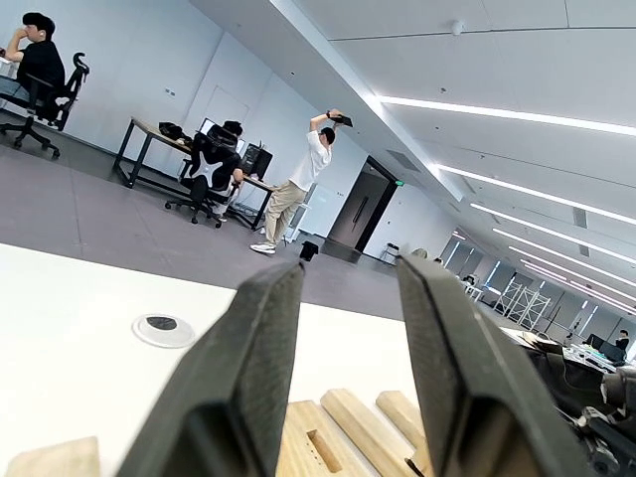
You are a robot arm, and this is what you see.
[request] How far from the camera would you say the spot at (x=101, y=379) is? Answer in cm.
[reply] 24.4
[request] Find the difference in distance from the camera, the spot at (x=112, y=397) versus the spot at (x=418, y=387). Answer in cm.
[reply] 15.8
[request] Is the spot at (x=407, y=446) farther from the camera than the spot at (x=102, y=388), or is it the other way around?
[reply] spot at (x=407, y=446)
[request] Order the spot at (x=133, y=434) and the spot at (x=276, y=326) by distance to the camera: which is closest?
[reply] spot at (x=276, y=326)
